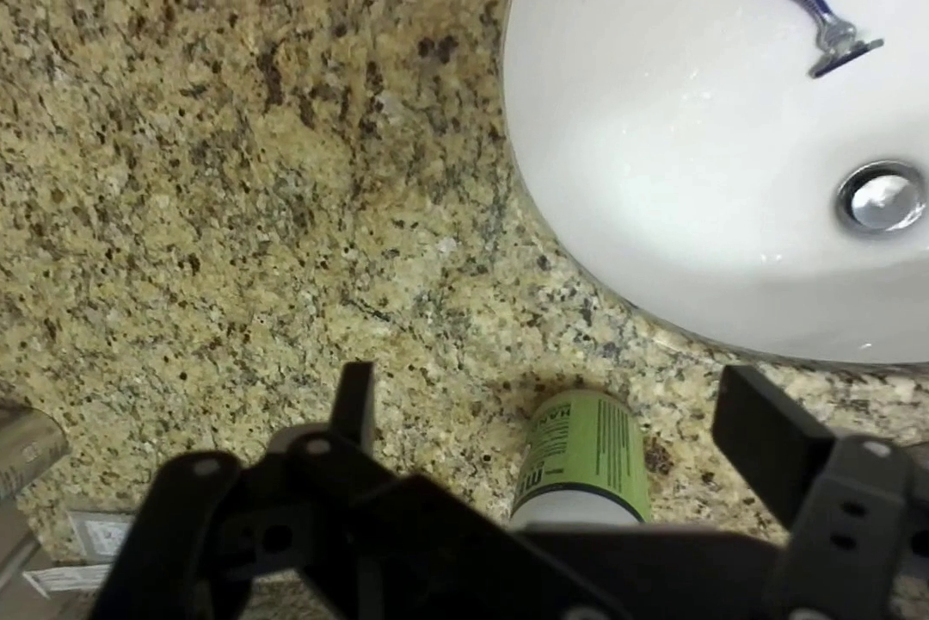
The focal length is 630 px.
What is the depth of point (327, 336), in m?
0.417
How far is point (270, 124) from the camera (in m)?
0.370
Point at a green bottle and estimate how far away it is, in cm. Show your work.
Location: (581, 449)
Opposite edges: (524, 458), (643, 455)
Apparent span = sqrt((643 - 524)^2 + (458 - 455)^2) = 119 px
Actual span ≈ 6.3 cm
Depth = focal length * actual span / apparent span = 630 * 6.3 / 119 = 33.4 cm
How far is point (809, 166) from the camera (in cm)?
43.7
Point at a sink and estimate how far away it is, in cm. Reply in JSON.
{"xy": [655, 189], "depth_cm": 44.8}
